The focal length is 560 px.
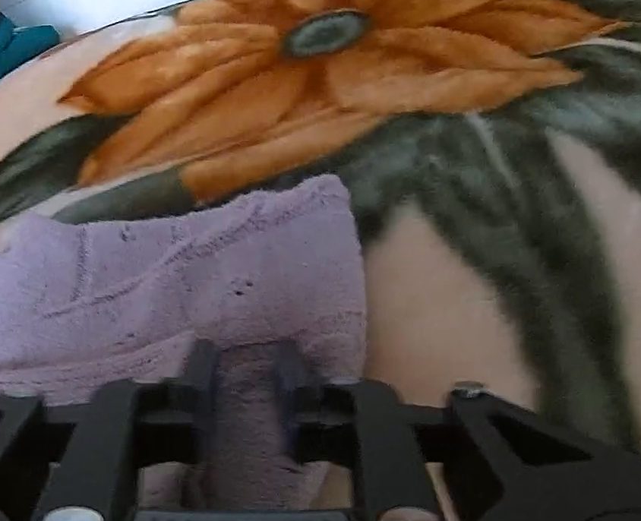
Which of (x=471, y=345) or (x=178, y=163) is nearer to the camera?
(x=471, y=345)

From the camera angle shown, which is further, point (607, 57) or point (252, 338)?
point (607, 57)

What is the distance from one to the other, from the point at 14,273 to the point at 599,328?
0.250 m

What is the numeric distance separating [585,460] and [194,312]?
0.129 meters

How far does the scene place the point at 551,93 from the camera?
0.268 meters

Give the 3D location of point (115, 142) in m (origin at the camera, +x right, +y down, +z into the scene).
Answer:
(-0.164, -0.095, 0.431)

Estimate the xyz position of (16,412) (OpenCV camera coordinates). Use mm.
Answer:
(-46, 25, 77)

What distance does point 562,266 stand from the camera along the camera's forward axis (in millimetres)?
179

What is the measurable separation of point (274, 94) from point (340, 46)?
76mm

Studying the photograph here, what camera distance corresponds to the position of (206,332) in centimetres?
16.1

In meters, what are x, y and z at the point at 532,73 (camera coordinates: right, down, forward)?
(0.126, -0.105, 0.302)

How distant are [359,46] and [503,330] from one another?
1.086 ft

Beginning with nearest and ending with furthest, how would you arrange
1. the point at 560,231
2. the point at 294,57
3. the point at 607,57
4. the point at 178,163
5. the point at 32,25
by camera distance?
the point at 560,231
the point at 607,57
the point at 178,163
the point at 294,57
the point at 32,25

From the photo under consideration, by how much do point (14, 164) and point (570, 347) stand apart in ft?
1.537

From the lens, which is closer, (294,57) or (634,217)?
(634,217)

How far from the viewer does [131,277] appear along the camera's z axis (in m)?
0.203

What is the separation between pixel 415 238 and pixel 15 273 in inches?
7.37

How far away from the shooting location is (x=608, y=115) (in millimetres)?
237

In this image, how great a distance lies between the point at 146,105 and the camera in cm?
46.5

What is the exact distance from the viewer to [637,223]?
0.598 ft

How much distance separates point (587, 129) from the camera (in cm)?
23.3

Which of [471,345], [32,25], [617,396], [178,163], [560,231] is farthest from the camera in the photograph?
[32,25]

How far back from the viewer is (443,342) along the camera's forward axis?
17.0 centimetres
